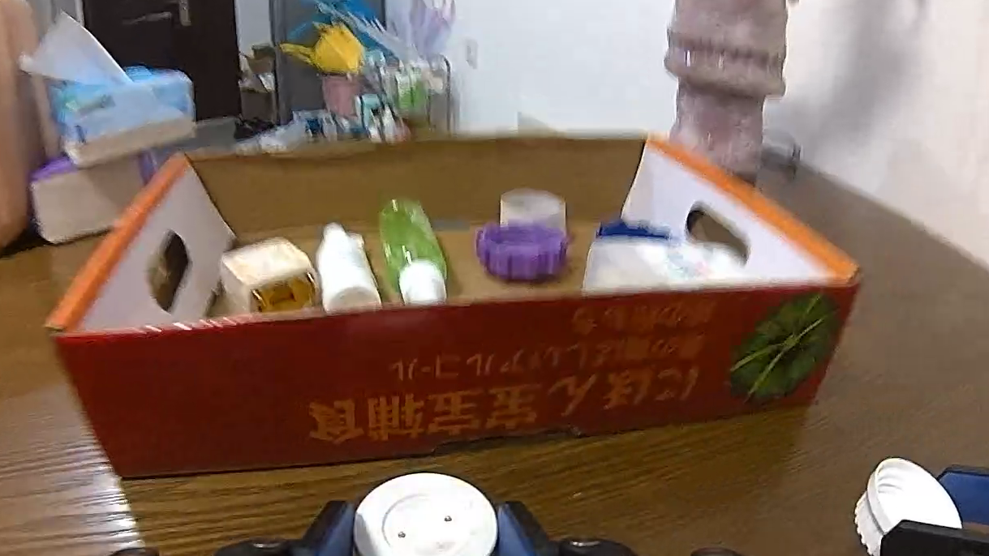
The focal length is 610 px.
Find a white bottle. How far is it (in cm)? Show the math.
Pixel: (347, 268)
Opposite edges: (316, 271), (369, 263)
Apparent size = √((369 − 316)² + (271 − 263)²) = 54 px
Real size ≈ 2.8 cm
Distance = focal length × real size / apparent size = 610 × 2.8 / 54 = 31.6 cm
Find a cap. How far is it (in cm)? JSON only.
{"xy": [905, 503], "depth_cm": 14.2}
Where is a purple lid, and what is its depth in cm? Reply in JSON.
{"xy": [522, 253], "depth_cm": 33.5}
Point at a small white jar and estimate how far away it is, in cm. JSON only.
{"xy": [268, 277], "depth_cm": 29.0}
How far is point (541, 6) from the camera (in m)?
1.277
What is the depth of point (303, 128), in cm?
262.7
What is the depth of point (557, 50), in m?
1.266
